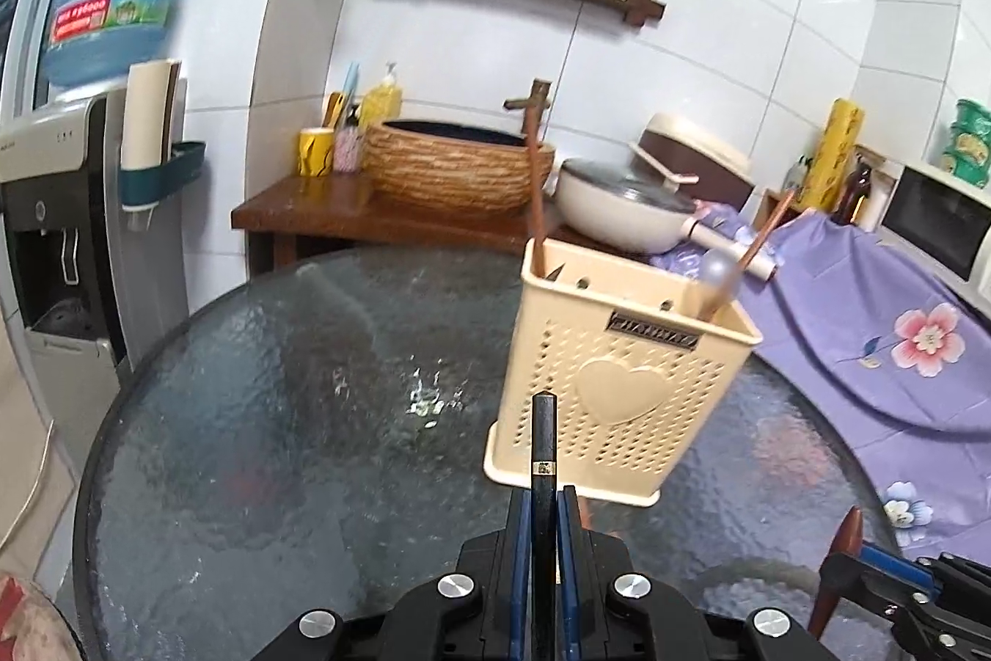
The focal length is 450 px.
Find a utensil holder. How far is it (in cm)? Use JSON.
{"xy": [623, 381], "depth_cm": 25.8}
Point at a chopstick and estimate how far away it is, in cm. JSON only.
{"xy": [544, 447], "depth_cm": 13.5}
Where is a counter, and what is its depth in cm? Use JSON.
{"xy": [312, 208], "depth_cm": 67.3}
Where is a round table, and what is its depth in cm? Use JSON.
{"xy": [268, 419], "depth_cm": 29.8}
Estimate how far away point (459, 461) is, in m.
0.321
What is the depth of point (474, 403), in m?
0.378
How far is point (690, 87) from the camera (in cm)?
97.4
